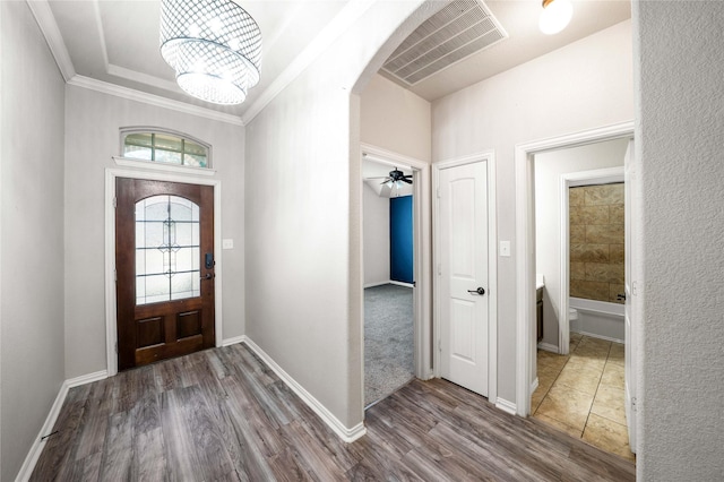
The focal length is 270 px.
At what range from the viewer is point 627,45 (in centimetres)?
169

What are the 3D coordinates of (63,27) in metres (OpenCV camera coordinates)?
(-2.22, -1.59, 1.99)

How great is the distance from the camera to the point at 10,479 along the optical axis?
56.4 inches

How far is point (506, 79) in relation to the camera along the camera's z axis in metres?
2.23

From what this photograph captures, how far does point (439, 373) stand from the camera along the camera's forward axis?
267 centimetres

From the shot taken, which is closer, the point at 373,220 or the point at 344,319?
the point at 344,319

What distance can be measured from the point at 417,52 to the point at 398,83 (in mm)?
431

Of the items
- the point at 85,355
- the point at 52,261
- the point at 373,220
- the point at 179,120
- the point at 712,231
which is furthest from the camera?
the point at 373,220

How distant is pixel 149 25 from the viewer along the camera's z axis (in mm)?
2020

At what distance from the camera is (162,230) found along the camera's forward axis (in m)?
3.02

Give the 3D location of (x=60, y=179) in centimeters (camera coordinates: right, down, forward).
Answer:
(-269, -55, 238)

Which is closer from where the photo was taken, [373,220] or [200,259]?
[200,259]

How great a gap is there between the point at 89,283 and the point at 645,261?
3.95 meters

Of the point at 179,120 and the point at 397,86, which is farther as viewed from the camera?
the point at 179,120

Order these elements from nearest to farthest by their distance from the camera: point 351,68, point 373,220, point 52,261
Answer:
1. point 351,68
2. point 52,261
3. point 373,220

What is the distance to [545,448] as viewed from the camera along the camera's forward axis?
5.87 ft

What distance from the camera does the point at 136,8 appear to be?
1.86 meters

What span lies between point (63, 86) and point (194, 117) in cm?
105

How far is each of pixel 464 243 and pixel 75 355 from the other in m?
3.85

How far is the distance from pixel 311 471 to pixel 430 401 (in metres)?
1.14

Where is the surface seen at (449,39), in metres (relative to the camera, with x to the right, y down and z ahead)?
(0.62, -1.44, 1.90)

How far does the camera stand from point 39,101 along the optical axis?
1.89 meters

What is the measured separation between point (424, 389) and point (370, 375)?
1.86 ft
